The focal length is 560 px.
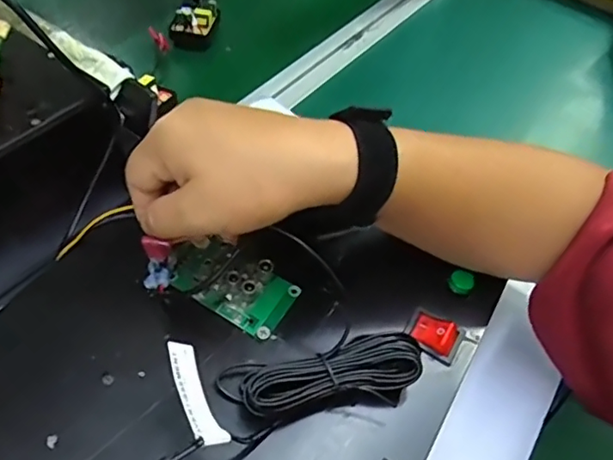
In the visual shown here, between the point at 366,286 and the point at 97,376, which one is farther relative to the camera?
the point at 366,286

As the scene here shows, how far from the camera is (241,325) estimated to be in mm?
308

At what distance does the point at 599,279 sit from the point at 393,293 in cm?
12.0

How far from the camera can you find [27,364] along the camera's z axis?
0.292 metres

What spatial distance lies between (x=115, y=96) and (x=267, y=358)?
0.266 metres

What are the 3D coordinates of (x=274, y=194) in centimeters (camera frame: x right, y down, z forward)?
(-1.4, -1.6, 25.2)

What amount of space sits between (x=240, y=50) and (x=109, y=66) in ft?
0.992

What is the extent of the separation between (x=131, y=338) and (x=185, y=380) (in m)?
0.077

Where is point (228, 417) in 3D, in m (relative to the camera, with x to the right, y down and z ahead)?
(-0.040, 0.095, 0.282)

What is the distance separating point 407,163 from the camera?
0.292m

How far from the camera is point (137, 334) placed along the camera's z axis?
0.982 ft

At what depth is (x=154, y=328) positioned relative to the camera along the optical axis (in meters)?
0.303

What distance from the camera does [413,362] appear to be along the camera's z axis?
0.946 ft

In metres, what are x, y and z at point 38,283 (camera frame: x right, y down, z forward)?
(-0.156, 0.031, 0.324)

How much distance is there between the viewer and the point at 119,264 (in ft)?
1.077

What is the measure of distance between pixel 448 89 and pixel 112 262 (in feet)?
1.662

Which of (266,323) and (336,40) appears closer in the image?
(266,323)

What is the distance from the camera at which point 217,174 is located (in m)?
0.251

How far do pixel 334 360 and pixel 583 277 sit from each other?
134mm

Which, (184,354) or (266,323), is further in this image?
(266,323)

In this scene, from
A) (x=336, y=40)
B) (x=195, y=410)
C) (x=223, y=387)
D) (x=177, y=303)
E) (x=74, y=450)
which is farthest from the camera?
(x=336, y=40)

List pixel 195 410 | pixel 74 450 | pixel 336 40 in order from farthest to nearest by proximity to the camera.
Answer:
pixel 336 40 → pixel 74 450 → pixel 195 410

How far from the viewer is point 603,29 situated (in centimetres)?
65.7
